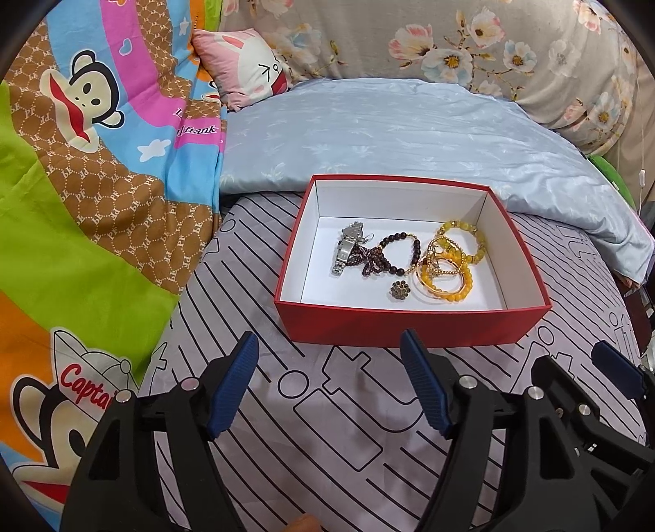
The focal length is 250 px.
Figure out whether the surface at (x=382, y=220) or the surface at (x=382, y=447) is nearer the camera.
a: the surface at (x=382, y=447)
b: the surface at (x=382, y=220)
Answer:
a
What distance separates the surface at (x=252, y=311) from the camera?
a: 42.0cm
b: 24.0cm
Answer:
b
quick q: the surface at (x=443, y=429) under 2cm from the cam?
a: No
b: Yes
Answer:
a
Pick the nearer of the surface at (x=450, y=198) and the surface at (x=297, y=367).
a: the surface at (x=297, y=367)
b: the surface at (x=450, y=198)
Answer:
a
